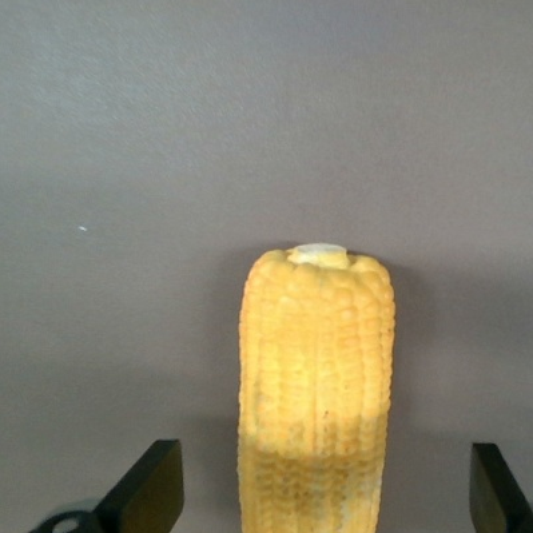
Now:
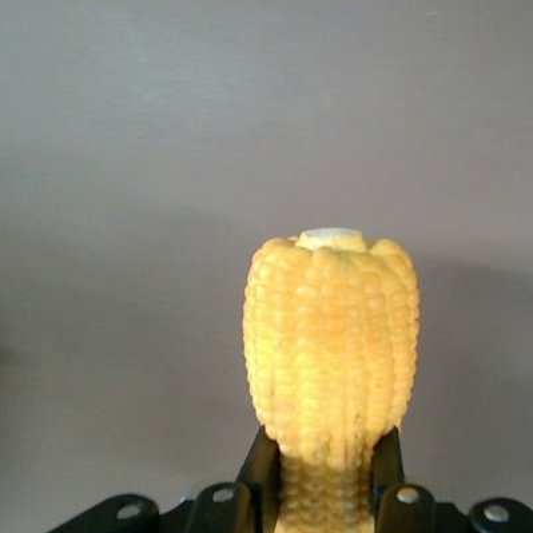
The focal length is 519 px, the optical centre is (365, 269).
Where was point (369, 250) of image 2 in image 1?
moved
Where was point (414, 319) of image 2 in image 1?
moved
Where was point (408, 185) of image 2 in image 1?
[185, 93]
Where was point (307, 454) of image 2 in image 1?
moved
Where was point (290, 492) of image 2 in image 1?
moved
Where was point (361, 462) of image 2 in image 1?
moved
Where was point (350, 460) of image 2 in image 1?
moved
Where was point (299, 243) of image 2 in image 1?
moved
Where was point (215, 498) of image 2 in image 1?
on the gripper
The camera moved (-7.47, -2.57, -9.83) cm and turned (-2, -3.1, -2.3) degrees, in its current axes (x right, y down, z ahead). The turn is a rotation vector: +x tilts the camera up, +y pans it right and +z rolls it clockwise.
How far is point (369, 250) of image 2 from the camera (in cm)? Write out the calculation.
Match in image 1: it moved, so can't triangulate
Depth by eye ≈ 15.1 cm
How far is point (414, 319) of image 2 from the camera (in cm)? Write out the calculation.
Match in image 1: it moved, so can't triangulate
Depth by eye ≈ 15.1 cm
